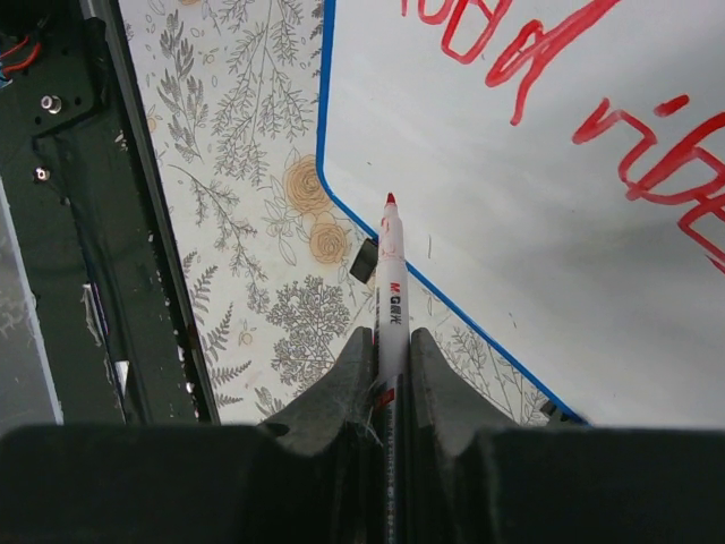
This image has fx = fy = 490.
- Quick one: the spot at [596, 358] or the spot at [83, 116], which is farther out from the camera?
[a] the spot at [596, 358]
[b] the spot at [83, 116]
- [b] the spot at [83, 116]
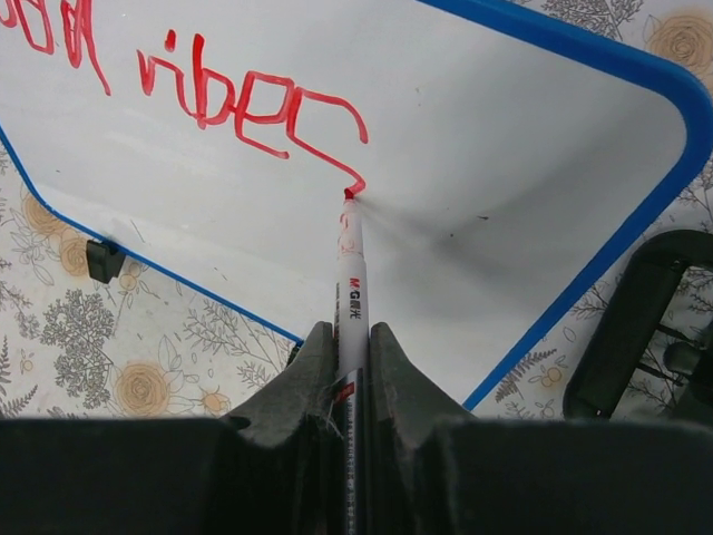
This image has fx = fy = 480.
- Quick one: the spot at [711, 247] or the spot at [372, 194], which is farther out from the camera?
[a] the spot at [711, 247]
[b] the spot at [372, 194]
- [a] the spot at [711, 247]
